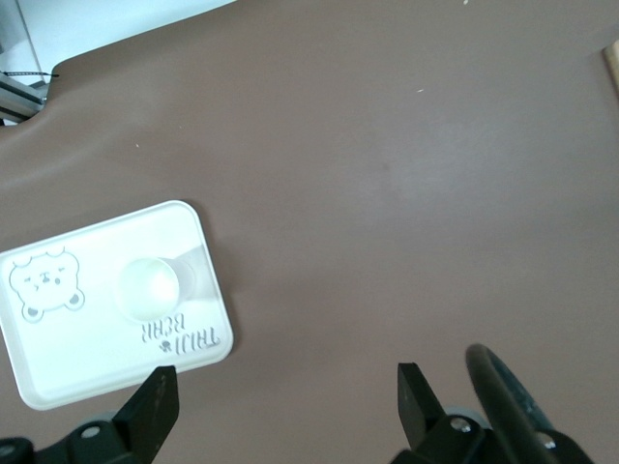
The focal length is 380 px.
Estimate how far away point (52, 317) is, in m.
0.514
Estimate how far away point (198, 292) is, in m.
0.500
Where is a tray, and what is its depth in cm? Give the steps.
Position in the image: (58, 367)
Edges: (86, 227), (132, 385)
Size in pixels = √((132 − 86)² + (385 − 227)²) = 165 px
Real size ≈ 22.5 cm
Distance from the camera = focal length × real size ÷ size in pixels = 380 × 22.5 ÷ 165 = 51.8 cm
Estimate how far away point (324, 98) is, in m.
0.490
